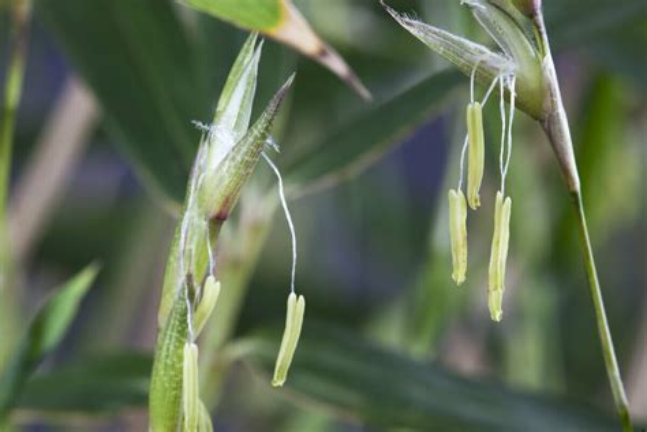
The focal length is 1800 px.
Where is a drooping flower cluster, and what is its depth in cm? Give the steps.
Position in the image: (474, 196)
Edges: (493, 319), (496, 78)
Span in the image = √((496 − 493)² + (319 − 78)²) = 241 px
True span ≈ 1.2 cm
Distance from the camera = focal length × true span / span in the image = 1800 × 1.2 / 241 = 9.0 cm
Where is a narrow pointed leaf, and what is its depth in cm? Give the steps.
Position in the image: (370, 136)
Edges: (288, 190), (460, 75)
Span in the image = √((460 − 288)² + (190 − 75)²) = 207 px
True span ≈ 1.5 cm
Distance from the camera = focal length × true span / span in the image = 1800 × 1.5 / 207 = 13.0 cm
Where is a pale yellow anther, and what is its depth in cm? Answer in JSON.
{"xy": [498, 256], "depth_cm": 9.3}
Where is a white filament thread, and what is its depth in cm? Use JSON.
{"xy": [287, 218], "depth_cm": 9.4}
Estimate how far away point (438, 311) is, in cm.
15.0
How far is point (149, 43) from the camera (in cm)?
13.9
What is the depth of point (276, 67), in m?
0.14
